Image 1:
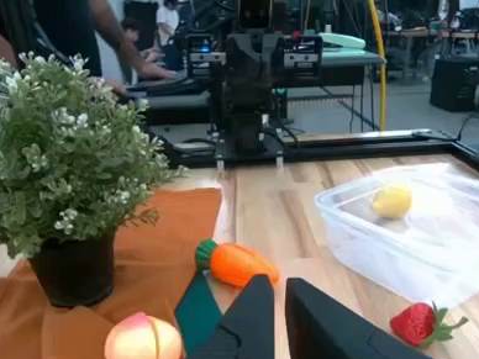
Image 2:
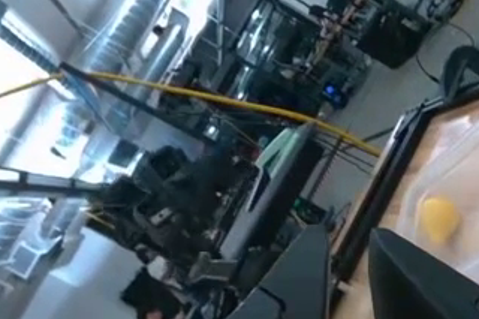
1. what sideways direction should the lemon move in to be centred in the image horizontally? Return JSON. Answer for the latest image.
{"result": "left"}
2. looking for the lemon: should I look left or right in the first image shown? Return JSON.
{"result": "right"}
